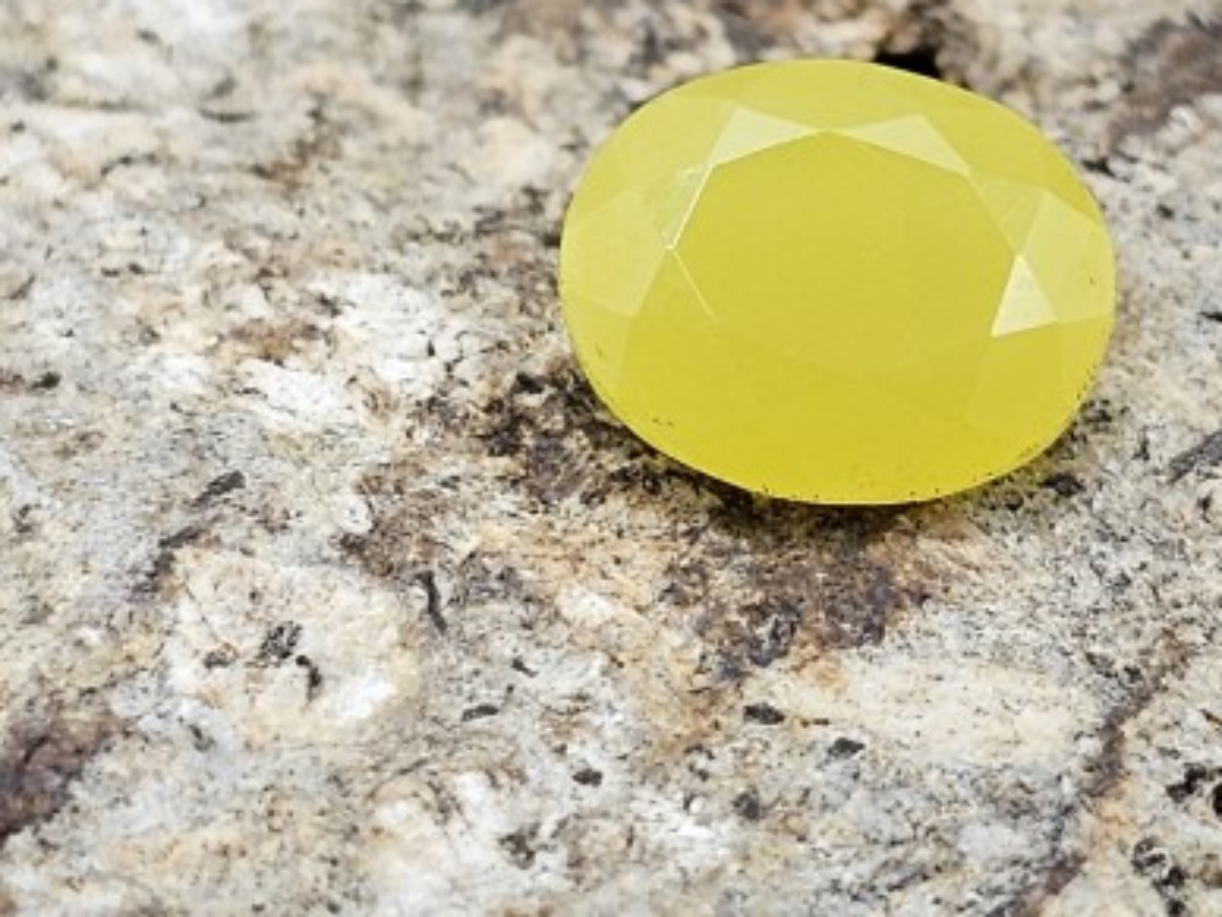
**What depth does the camera see the yellow gemstone near [839, 282] at?**
Relative to the camera, the yellow gemstone near [839, 282] sits at a depth of 7.5 centimetres.

**Give your best guess for how wide the yellow gemstone near [839, 282] is.**
The real-world width of the yellow gemstone near [839, 282] is close to 0.9 centimetres.

